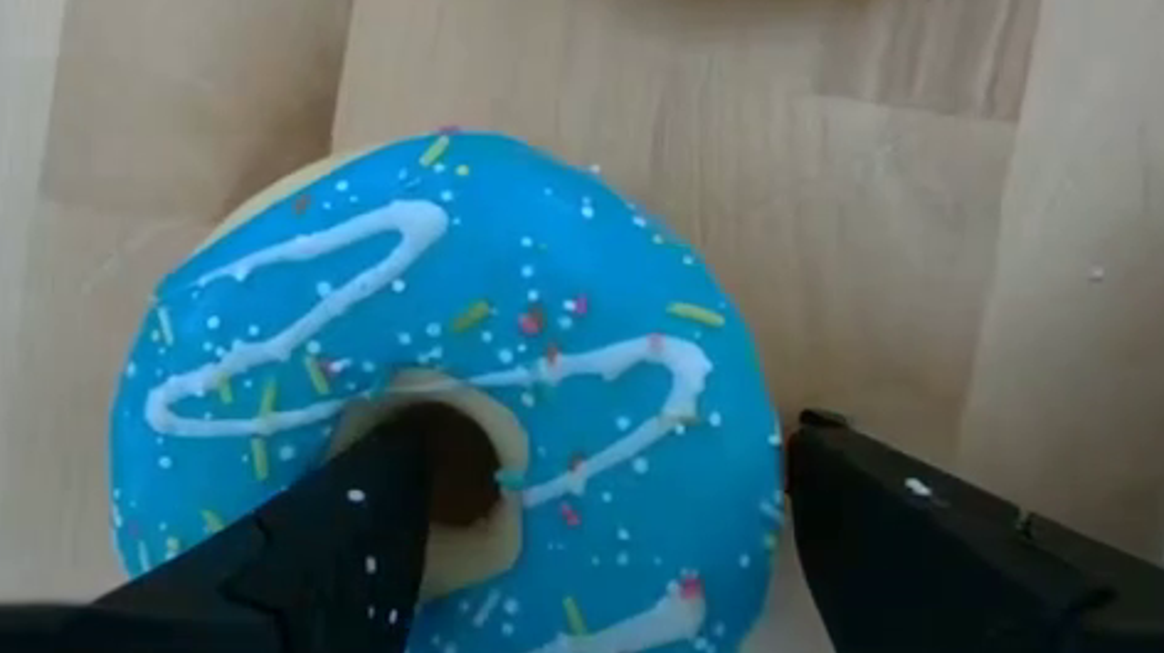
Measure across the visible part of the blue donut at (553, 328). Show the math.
Actual size ≈ 7.5 cm
Edge pixels: (188, 261), (750, 631)
Size in the image = √((750 − 188)² + (631 − 261)²) = 673 px
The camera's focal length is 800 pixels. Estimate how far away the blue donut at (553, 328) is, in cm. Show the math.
Depth = focal length × actual size ÷ size in the image = 800 × 7.5 ÷ 673 = 8.9 cm
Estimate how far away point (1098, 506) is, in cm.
10.3
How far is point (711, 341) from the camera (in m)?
0.085
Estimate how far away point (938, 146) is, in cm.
10.4
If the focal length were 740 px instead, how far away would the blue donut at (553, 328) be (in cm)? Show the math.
Depth = focal length × actual size ÷ size in the image = 740 × 7.5 ÷ 673 = 8.2 cm
